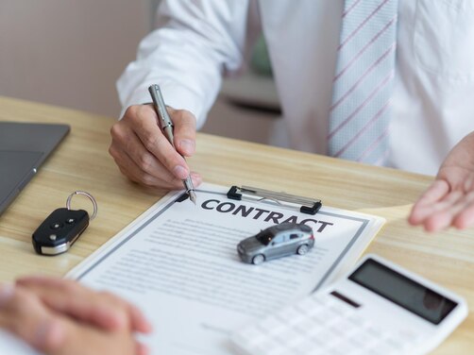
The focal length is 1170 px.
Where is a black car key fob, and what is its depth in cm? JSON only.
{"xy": [62, 228], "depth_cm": 118.0}
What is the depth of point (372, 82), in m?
1.494
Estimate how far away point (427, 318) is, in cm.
104.9
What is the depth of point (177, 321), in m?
1.057
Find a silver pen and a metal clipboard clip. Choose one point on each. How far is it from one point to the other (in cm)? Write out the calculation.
Silver pen: pixel (169, 132), depth ≈ 130.5 cm
Metal clipboard clip: pixel (277, 197), depth ≈ 125.8 cm
Difference across the image ≈ 14.1 cm
Depth difference = 130.5 - 125.8 = 4.7 cm
Total distance = sqrt(difference across the image^2 + depth difference^2) = sqrt(14.1^2 + 4.7^2) = 14.9 cm
